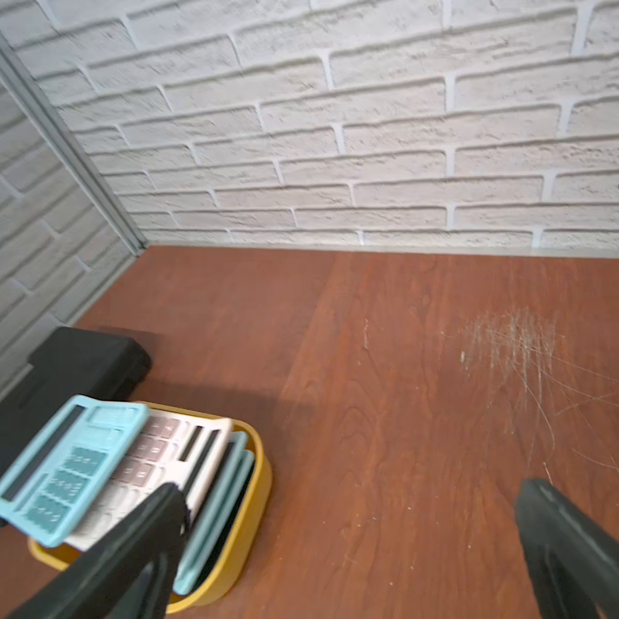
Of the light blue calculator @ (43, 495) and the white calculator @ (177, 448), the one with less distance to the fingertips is the white calculator.
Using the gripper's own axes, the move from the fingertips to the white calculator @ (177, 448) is 17.5 cm left, 18.1 cm down and 18.1 cm forward.
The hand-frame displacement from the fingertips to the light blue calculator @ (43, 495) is 28.9 cm left, 20.4 cm down and 14.8 cm forward.
